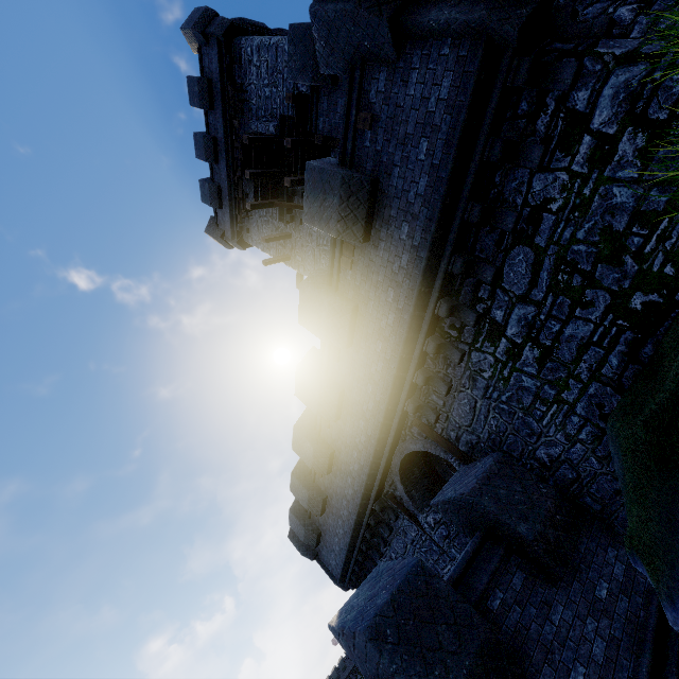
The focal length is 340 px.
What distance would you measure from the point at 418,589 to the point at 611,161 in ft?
22.0

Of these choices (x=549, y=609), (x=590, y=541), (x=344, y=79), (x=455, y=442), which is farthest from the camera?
(x=344, y=79)

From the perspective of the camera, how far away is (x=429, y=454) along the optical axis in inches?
462

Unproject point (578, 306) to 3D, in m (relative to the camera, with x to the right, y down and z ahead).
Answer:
(4.02, -0.56, 5.71)

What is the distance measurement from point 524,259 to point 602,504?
499cm

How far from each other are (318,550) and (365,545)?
14.5 ft

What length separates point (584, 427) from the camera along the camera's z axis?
6320 millimetres

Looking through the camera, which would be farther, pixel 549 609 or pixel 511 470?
pixel 511 470

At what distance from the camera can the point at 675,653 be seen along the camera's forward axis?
5.11m

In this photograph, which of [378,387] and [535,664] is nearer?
[535,664]

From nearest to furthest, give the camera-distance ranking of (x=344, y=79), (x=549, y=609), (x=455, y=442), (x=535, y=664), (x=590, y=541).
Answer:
(x=535, y=664)
(x=549, y=609)
(x=590, y=541)
(x=455, y=442)
(x=344, y=79)

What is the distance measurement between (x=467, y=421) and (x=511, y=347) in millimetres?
2333

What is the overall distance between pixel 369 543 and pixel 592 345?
1160 cm

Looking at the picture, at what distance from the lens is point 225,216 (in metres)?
21.1

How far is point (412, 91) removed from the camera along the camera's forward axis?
5.97 meters

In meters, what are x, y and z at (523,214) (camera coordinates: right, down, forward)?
(3.16, -2.14, 5.83)

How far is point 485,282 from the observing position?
6707 millimetres

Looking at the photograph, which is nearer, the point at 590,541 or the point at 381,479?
the point at 590,541

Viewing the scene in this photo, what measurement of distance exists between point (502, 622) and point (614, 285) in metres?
5.42

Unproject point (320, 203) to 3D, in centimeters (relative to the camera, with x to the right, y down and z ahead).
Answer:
(-42, -311, 775)

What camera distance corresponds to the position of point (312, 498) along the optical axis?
1401cm

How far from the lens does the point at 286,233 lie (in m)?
17.7

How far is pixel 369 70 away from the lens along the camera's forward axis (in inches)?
252
